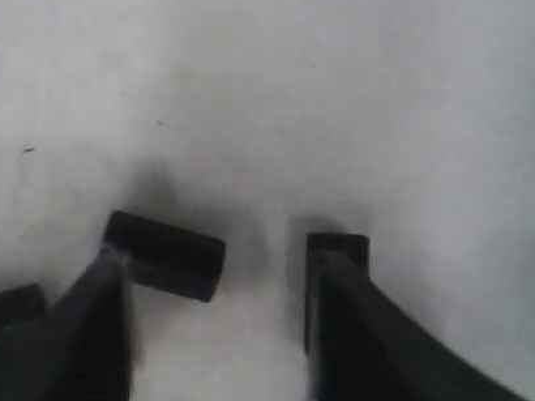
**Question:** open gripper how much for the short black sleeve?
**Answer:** My estimate is 18 mm.

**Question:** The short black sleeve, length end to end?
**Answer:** Probably 33 mm.

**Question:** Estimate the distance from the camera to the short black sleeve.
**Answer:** 174 mm, roughly.

